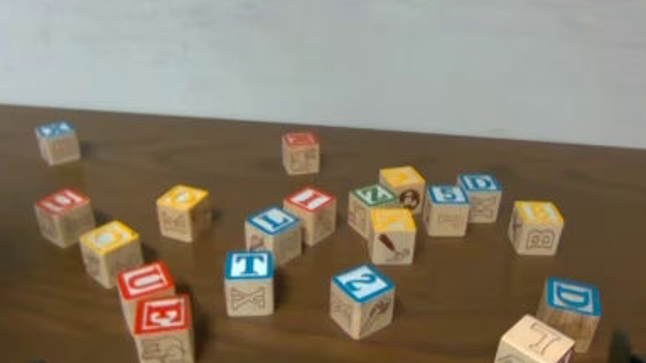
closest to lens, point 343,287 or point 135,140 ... point 343,287
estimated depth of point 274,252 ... 38.8 centimeters
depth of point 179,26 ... 59.8 centimeters
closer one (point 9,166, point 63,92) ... point 9,166
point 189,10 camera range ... 59.1 centimeters
